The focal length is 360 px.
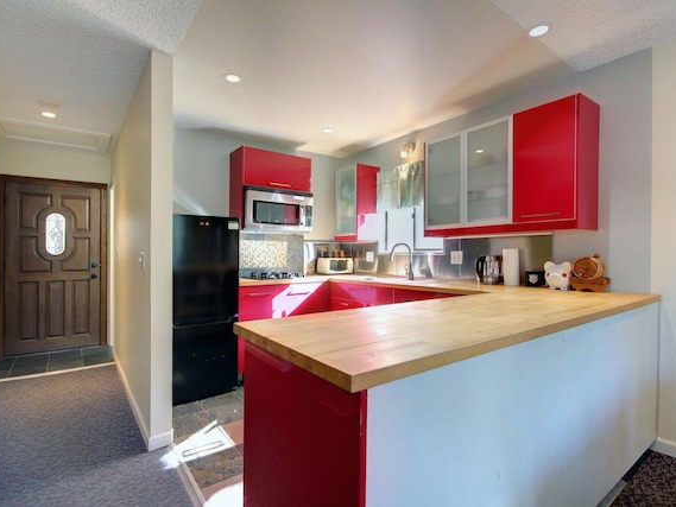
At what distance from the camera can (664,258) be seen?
6.78ft

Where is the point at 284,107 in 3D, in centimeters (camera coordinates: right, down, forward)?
(-45, -121, 294)

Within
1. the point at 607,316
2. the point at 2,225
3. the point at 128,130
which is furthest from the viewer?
the point at 2,225

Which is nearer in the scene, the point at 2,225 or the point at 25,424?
the point at 25,424

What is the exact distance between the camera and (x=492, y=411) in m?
1.01

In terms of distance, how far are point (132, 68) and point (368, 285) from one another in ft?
7.66

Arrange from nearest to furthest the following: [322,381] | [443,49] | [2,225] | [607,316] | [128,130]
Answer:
[322,381] → [607,316] → [443,49] → [128,130] → [2,225]

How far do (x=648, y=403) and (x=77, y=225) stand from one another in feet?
17.1

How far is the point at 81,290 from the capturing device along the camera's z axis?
13.2 ft

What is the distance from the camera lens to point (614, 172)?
2.26m

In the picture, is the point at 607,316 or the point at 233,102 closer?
the point at 607,316

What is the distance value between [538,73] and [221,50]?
205cm

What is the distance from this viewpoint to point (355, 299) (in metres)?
3.30

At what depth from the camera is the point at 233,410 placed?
2507mm

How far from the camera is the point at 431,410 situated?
2.83 feet

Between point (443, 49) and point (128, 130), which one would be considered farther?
point (128, 130)

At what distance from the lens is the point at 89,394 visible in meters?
2.75

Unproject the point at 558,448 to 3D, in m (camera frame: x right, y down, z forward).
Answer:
(0.78, 0.69, 1.27)

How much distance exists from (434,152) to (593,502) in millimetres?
2463

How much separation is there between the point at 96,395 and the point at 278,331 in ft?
8.35

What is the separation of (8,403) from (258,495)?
105 inches

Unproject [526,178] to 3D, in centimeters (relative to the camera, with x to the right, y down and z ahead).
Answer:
(127, -50, 242)

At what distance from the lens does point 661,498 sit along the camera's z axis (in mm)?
1690
